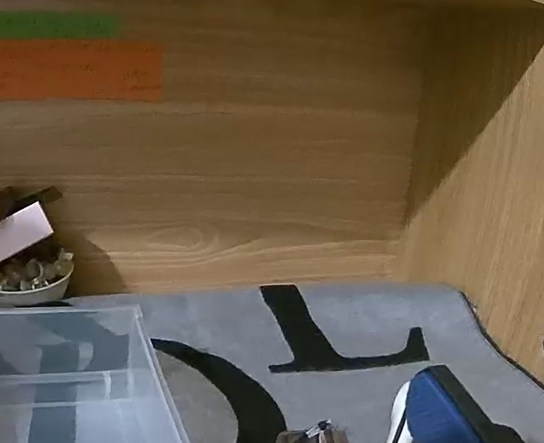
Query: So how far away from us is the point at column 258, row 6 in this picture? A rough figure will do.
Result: Its depth is about 51 cm.
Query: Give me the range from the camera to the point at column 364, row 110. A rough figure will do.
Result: The point at column 364, row 110 sits about 60 cm away.
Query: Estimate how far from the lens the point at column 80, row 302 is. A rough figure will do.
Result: Roughly 46 cm from the viewpoint.
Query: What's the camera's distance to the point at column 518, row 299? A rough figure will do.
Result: It's 47 cm away.
